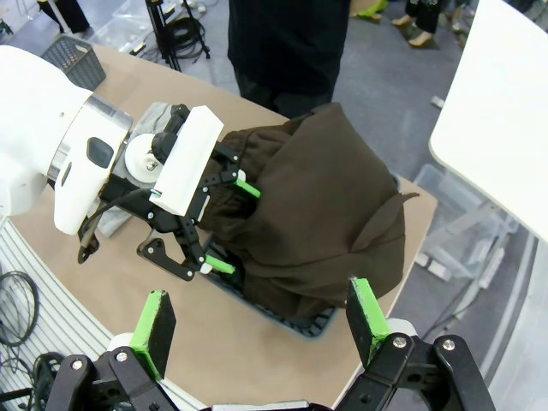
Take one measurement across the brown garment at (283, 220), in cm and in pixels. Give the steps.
Real size ≈ 25.5 cm
Opposite edges: (217, 240), (396, 187)
Size in the image = √((396 − 217)² + (240 − 187)²) = 187 px
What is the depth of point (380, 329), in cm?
9.9
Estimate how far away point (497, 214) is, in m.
1.398
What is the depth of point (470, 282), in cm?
138.0
